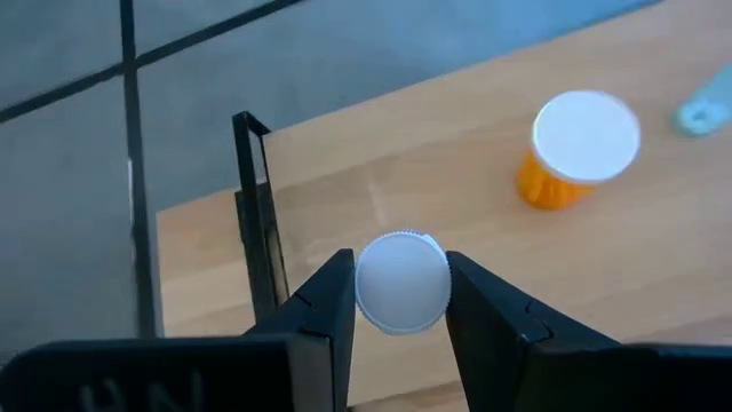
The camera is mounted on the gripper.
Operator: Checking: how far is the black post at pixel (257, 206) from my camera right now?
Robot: 23.5 centimeters from the camera.
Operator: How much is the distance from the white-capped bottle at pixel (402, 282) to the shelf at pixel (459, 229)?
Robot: I'd say 14.9 centimeters.
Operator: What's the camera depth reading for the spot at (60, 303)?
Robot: I'd say 145.0 centimeters.
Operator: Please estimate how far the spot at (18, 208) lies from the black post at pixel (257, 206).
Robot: The distance is about 202.3 centimeters.
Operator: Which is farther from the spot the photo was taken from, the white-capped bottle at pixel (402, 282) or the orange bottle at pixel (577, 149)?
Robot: The orange bottle, I'd say.
